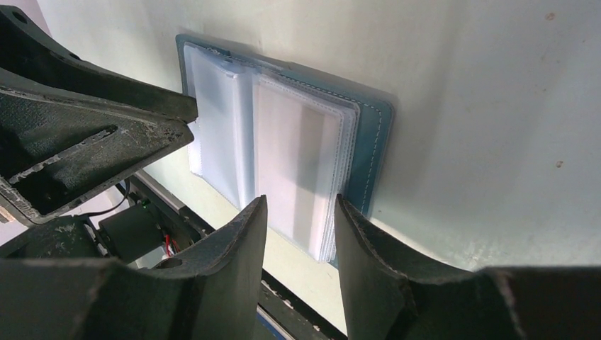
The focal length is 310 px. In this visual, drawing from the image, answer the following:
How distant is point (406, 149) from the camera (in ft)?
0.396

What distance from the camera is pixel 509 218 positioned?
10.4 centimetres

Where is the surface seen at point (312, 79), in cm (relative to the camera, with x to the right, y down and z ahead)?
(0.4, -4.1, 13.9)

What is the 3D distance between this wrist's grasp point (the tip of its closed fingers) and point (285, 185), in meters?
0.020

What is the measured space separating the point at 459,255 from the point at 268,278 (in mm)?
176

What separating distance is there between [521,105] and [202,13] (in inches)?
6.62

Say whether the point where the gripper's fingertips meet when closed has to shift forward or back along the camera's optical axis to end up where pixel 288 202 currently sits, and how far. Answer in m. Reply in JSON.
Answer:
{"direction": "forward", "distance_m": 0.020}

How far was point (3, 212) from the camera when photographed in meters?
0.143

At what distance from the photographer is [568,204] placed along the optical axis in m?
0.091

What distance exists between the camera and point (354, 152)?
0.133m

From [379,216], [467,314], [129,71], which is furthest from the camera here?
[129,71]

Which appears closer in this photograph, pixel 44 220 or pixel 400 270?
pixel 400 270

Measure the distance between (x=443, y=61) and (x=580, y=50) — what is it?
34 millimetres

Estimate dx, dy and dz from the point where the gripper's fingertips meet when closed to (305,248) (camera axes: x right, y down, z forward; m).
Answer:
(0.003, 0.028, 0.025)

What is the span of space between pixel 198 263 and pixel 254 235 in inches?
1.37

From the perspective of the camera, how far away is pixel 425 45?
0.101 meters

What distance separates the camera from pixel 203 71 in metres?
0.181

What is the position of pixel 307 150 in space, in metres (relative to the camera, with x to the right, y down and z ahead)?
(0.002, -0.009, 0.144)

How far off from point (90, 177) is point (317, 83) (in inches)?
4.91

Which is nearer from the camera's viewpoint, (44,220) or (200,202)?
(44,220)

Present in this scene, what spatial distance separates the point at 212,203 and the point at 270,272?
83 millimetres

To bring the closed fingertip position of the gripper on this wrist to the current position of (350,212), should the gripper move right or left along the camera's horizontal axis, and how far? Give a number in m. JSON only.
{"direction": "right", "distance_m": 0.020}

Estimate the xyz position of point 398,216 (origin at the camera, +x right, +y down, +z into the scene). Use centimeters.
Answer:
(4.3, 2.1, 13.7)

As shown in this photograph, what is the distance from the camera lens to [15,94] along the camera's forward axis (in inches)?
4.99

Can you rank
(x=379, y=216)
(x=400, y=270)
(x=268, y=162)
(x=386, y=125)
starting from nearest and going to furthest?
(x=400, y=270), (x=386, y=125), (x=379, y=216), (x=268, y=162)

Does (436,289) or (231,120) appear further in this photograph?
(231,120)

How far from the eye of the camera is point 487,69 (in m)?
0.091
